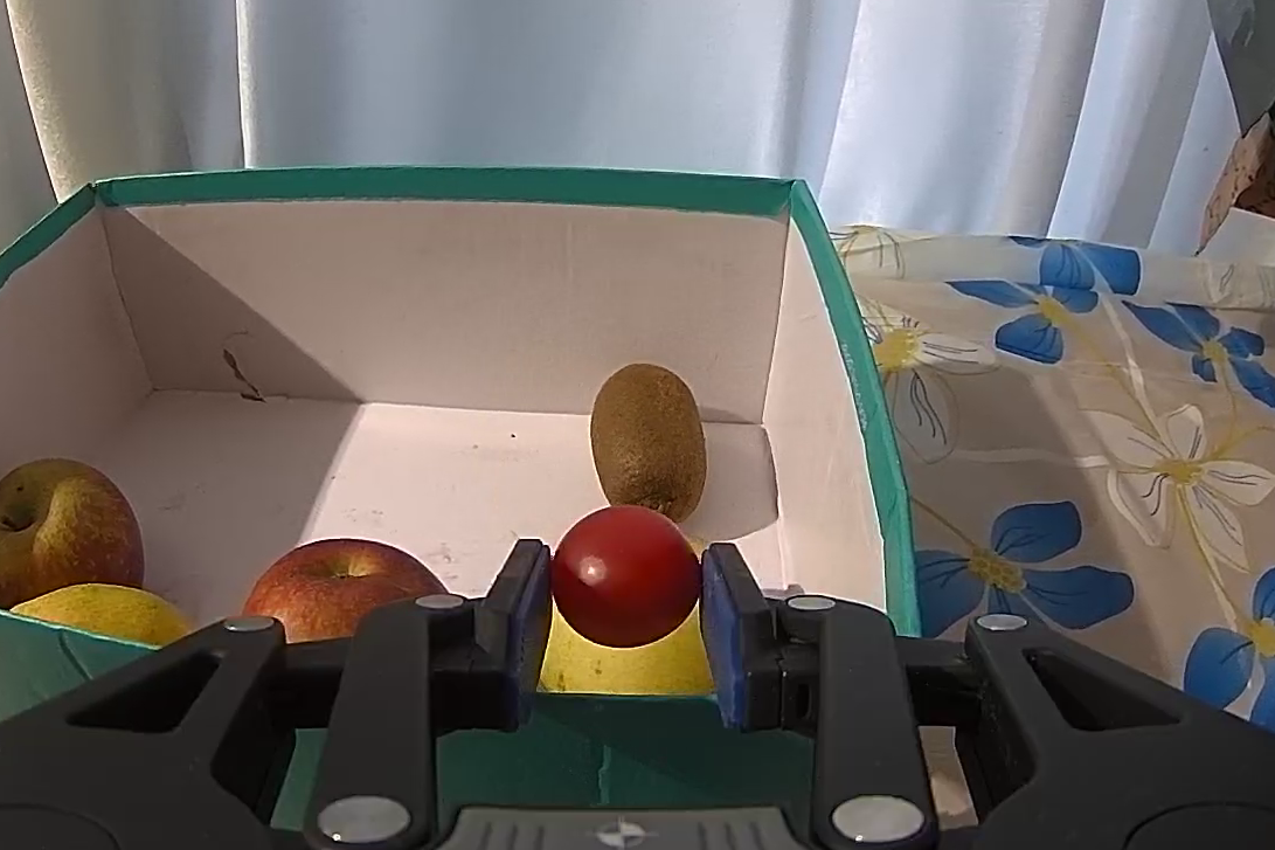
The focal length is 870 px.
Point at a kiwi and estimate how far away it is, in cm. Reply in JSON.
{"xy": [646, 426], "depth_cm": 30.3}
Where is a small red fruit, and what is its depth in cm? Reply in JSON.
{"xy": [626, 573], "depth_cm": 13.1}
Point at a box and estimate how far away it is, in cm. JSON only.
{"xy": [290, 357], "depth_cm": 35.0}
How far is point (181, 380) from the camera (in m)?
0.360
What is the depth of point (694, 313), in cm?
32.4
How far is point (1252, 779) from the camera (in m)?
0.050
